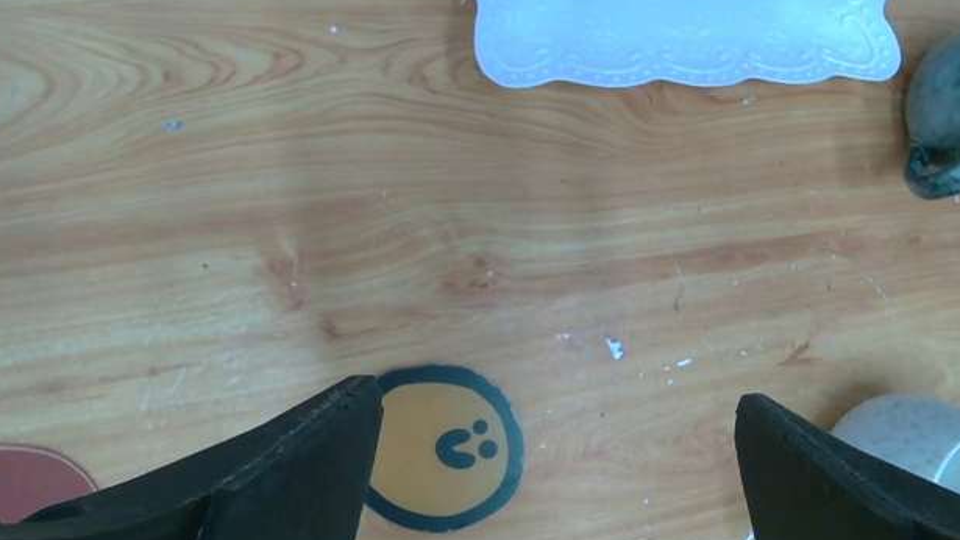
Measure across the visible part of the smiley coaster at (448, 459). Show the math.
True size ≈ 8.2 cm
Edge pixels: (440, 531), (456, 368)
Size in the image = √((456 - 440)² + (531 - 368)²) = 164 px
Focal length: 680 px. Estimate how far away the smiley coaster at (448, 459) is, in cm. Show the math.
Distance from the camera = focal length × true size / size in the image = 680 × 8.2 / 164 = 34.0 cm
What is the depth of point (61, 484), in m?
0.285
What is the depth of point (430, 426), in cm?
33.1
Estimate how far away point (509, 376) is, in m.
0.343
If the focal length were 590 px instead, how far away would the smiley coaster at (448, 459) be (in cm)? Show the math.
Distance from the camera = focal length × true size / size in the image = 590 × 8.2 / 164 = 29.5 cm
